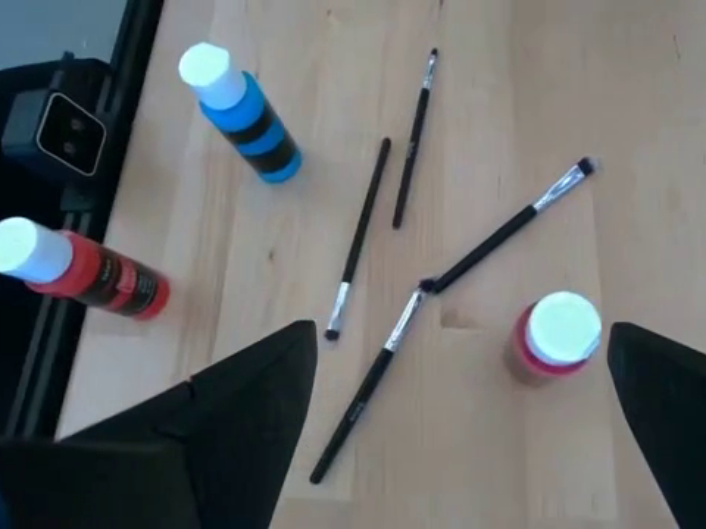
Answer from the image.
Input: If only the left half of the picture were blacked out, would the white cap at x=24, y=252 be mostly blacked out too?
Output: yes
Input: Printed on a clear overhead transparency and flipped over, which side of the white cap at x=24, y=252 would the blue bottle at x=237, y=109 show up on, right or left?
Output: left
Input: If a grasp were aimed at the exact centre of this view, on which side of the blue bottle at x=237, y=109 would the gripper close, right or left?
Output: right
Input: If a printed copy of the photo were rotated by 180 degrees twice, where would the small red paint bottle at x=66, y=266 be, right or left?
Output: left
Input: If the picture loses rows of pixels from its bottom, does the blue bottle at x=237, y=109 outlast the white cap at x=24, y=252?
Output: yes
